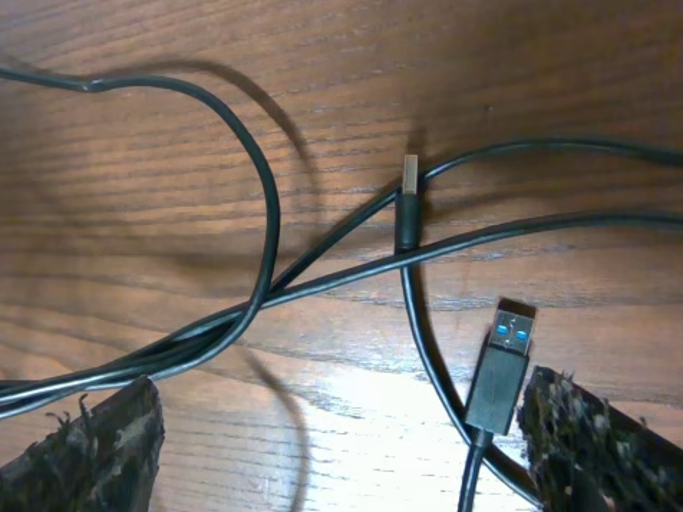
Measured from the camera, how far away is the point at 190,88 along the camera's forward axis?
180mm

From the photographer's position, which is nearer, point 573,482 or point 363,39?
point 573,482

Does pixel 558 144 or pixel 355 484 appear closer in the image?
pixel 558 144

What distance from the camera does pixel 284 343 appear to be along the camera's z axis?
185mm

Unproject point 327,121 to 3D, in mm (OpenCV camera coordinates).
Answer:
(-5, -50, 171)

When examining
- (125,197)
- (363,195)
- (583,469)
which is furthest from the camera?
(125,197)

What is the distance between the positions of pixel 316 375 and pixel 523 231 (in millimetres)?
92

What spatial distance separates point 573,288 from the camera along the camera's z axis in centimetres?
14.9

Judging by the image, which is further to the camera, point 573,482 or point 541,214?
point 541,214

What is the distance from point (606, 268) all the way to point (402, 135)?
0.08 m

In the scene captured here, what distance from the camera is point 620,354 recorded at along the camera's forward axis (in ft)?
0.48

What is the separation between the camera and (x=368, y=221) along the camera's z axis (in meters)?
0.17

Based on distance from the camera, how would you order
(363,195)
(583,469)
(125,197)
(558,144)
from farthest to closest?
(125,197), (363,195), (558,144), (583,469)

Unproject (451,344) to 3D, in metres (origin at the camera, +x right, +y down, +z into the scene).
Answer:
(0.038, 0.031, 0.163)

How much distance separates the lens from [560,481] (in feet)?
0.24

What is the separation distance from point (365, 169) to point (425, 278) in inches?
1.75

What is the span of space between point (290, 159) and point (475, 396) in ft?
0.35

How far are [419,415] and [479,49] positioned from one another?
0.13 meters

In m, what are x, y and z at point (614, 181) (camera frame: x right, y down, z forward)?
(0.083, -0.023, 0.142)

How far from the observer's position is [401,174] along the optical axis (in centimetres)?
16.4

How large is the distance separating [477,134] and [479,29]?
34 mm

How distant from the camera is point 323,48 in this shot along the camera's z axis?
170mm

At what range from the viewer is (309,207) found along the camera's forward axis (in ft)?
0.58
